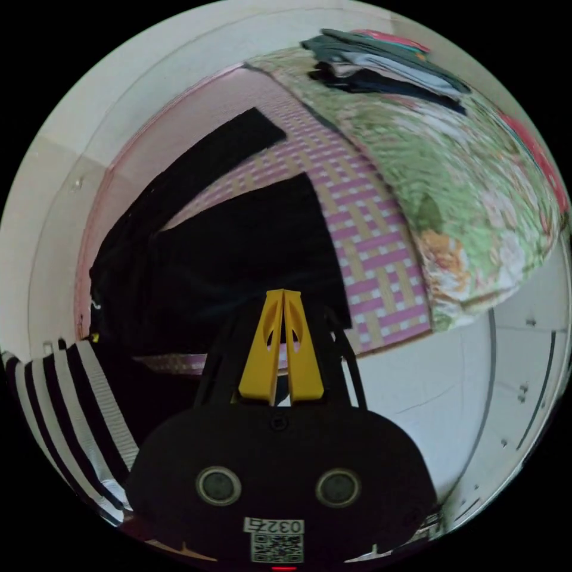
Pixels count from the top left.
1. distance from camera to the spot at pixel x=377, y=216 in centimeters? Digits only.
18.5
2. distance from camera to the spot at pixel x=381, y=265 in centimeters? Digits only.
18.0
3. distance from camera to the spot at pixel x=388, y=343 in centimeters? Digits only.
17.4
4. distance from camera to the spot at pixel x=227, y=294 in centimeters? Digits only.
22.6
